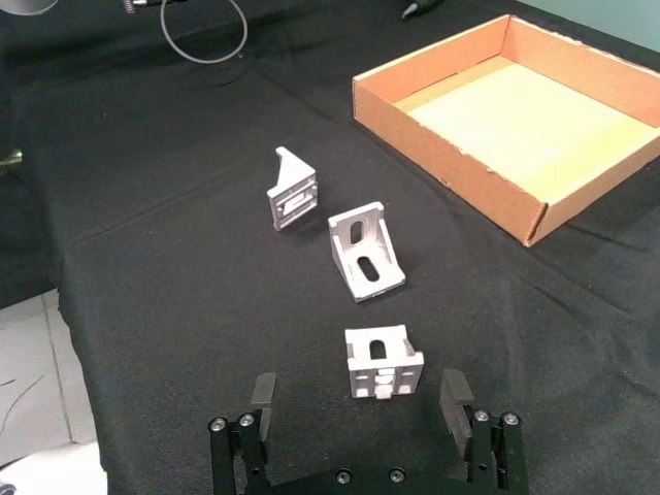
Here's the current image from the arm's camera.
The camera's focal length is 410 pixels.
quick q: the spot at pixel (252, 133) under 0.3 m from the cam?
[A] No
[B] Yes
[A] No
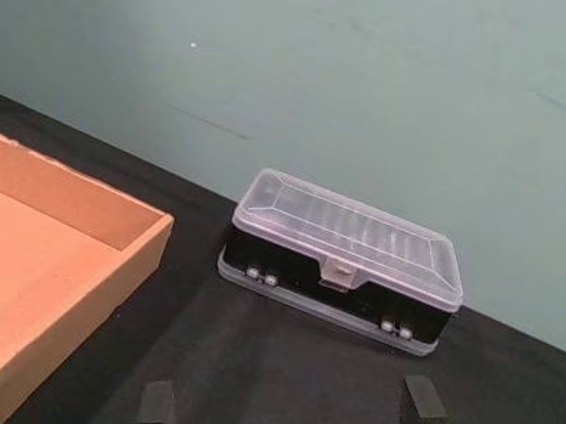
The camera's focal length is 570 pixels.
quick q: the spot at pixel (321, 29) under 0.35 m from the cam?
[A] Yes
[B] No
[B] No
